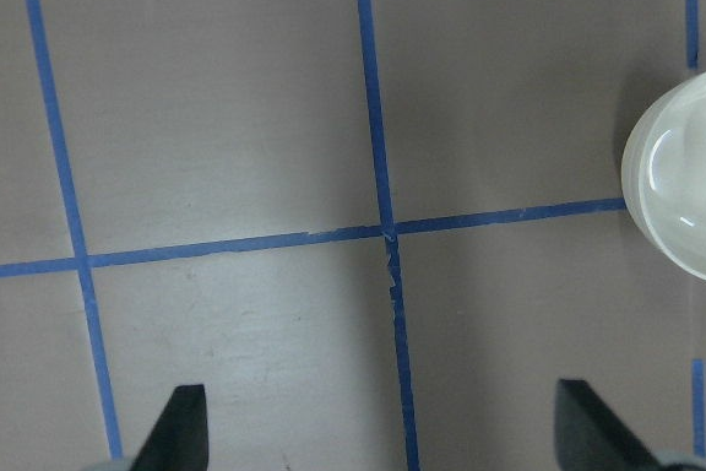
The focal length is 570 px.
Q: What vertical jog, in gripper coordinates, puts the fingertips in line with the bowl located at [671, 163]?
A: Up: 4.6 cm
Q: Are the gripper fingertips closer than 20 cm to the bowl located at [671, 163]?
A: Nope
